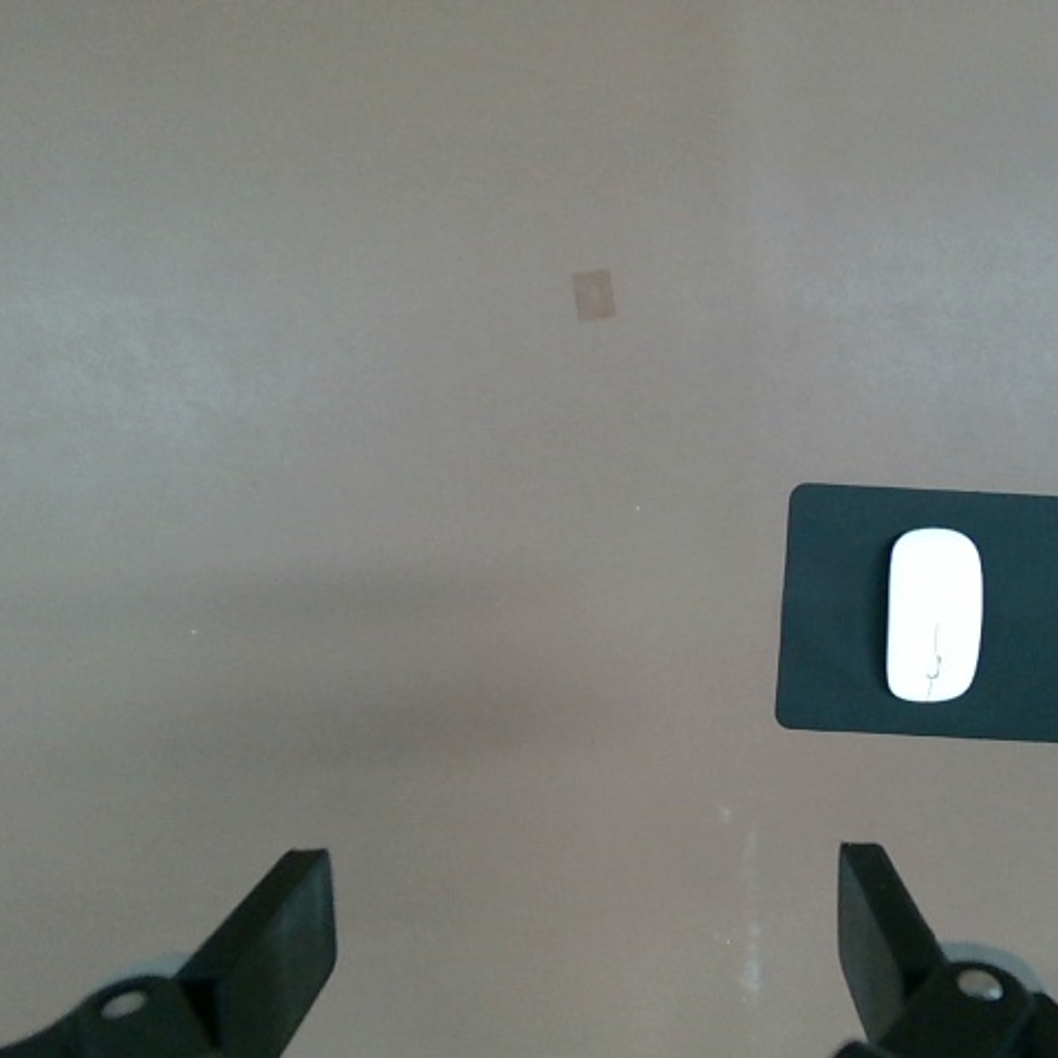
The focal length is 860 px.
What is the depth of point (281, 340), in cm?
54.6
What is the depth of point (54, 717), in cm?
58.2
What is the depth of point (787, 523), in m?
0.551
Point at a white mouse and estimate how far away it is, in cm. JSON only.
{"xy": [937, 583], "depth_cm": 53.3}
